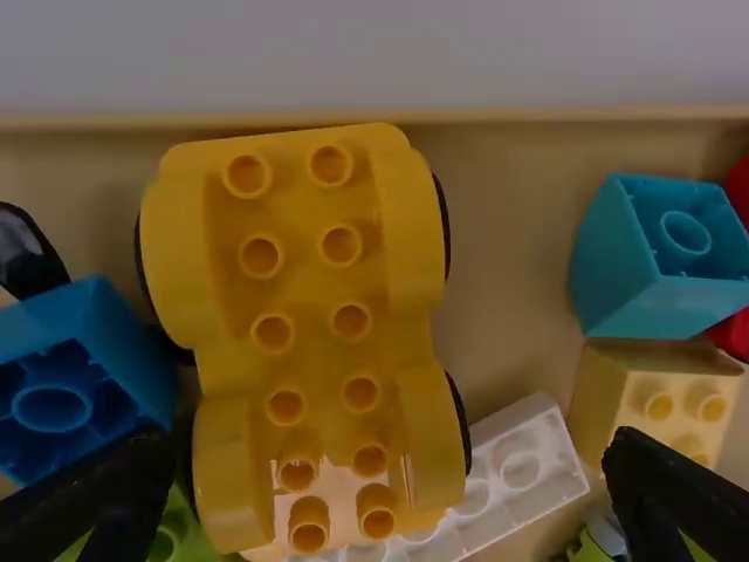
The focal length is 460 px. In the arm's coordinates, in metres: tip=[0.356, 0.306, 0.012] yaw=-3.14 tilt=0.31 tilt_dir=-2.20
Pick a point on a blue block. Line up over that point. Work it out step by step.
Blue block: at (112, 351)
Spot straight below the gripper: (384, 445)
Gap right in the picture ≈ -0.052 m
Gap up in the picture ≈ 0.023 m
Picture right, in the arm's axes = (cos(yaw), sin(yaw)) = (cos(-3.14), sin(-3.14)) = (-1.000, -0.002)
Picture up, in the arm's axes = (-sin(yaw), cos(yaw)) = (0.002, -1.000)
Move = gap right * picture right + gap up * picture up = -0.052 * (-1.000, -0.002) + 0.023 * (0.002, -1.000) = (0.052, -0.023) m
Goal = tip + move = (0.356, 0.306) + (0.052, -0.023) = (0.408, 0.283) m
Distance to move = sqrt(0.052^2 + (-0.023)^2) = 0.057 m
Lined up already (within 0.02 m)? 0.057 >= 0.02, so no
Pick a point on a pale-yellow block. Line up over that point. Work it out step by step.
Pale-yellow block: at (620, 382)
Spot straight below the gripper: (384, 445)
Gap right in the picture ≈ 0.067 m
Gap up in the picture ≈ 0.003 m
Picture right, in the arm's axes = (cos(yaw), sin(yaw)) = (cos(-3.14), sin(-3.14)) = (-1.000, -0.002)
Picture up, in the arm's axes = (-sin(yaw), cos(yaw)) = (0.002, -1.000)
Move = gap right * picture right + gap up * picture up = 0.067 * (-1.000, -0.002) + 0.003 * (0.002, -1.000) = (-0.067, -0.003) m
Goal = tip + move = (0.356, 0.306) + (-0.067, -0.003) = (0.289, 0.303) m
Distance to move = sqrt((-0.067)^2 + (-0.003)^2) = 0.067 m
Lined up already (within 0.02 m)? 0.067 >= 0.02, so no
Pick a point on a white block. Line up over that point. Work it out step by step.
White block: at (548, 470)
Spot straight below the gripper: (384, 445)
Gap right in the picture ≈ 0.052 m
Gap up in the picture ≈ -0.025 m
Picture right, in the arm's axes = (cos(yaw), sin(yaw)) = (cos(-3.14), sin(-3.14)) = (-1.000, -0.002)
Picture up, in the arm's axes = (-sin(yaw), cos(yaw)) = (0.002, -1.000)
Move = gap right * picture right + gap up * picture up = 0.052 * (-1.000, -0.002) + (-0.025) * (0.002, -1.000) = (-0.052, 0.025) m
Goal = tip + move = (0.356, 0.306) + (-0.052, 0.025) = (0.304, 0.331) m
Distance to move = sqrt((-0.052)^2 + 0.025^2) = 0.058 m
Lined up already (within 0.02 m)? 0.058 >= 0.02, so no
